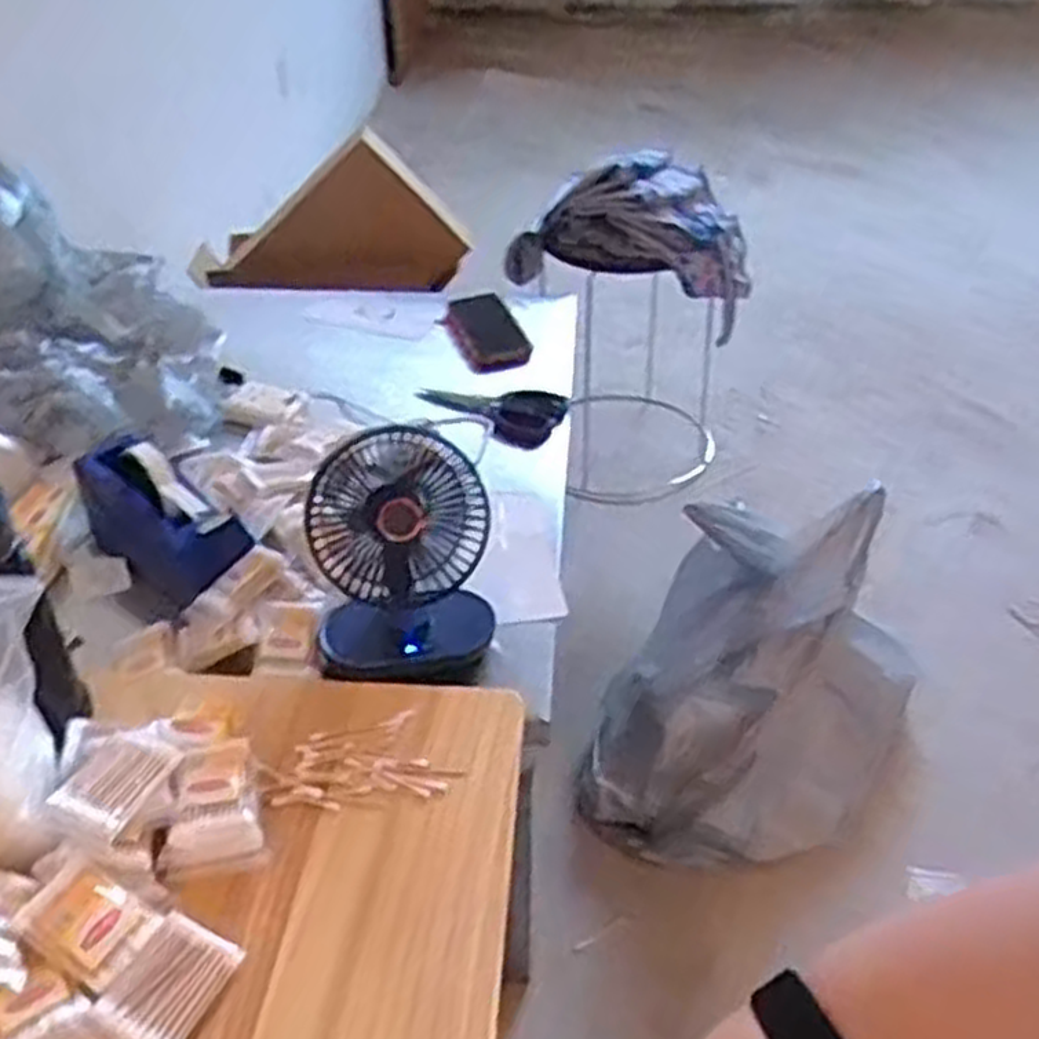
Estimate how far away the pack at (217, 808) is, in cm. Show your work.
Edge pixels: (211, 743), (210, 872)
True size: about 8.8 cm
Apparent size = sqrt((211 - 210)^2 + (872 - 743)^2) = 129 px
Focal length: about 1030 px
Depth = focal length * true size / apparent size = 1030 * 8.8 / 129 = 70.3 cm
